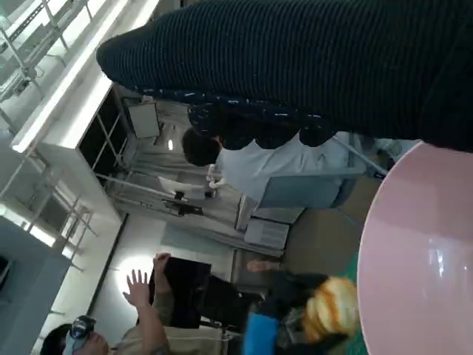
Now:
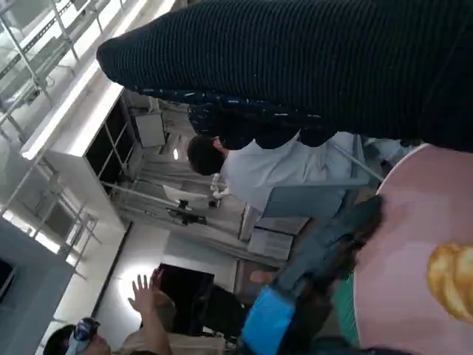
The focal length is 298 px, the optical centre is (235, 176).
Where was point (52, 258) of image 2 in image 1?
[48, 251]
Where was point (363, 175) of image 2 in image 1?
[360, 164]
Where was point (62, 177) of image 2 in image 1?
[55, 170]
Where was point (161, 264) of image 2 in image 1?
[158, 255]
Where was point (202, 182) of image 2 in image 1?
[197, 172]
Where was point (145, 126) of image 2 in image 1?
[139, 117]
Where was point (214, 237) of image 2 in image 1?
[211, 227]
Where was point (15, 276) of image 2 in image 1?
[11, 270]
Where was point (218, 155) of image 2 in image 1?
[214, 146]
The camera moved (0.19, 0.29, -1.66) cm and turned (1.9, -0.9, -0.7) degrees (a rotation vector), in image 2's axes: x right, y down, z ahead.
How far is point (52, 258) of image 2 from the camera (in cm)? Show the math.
Match in image 1: (48, 251)
Lens distortion: small
Without the rotation = (48, 251) rotated by (-1.9, 0.9, 0.7) degrees = (52, 259)
Disparity in y = 259 - 258 = 1 px, too small to triangulate
Depth ≈ 273.6 cm
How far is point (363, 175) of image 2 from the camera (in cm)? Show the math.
Match in image 1: (360, 164)
Lens distortion: small
Without the rotation = (360, 164) rotated by (-1.9, 0.9, 0.7) degrees = (366, 175)
Disparity in x = 366 - 363 = 3 px, too small to triangulate
Depth ≈ 130.3 cm
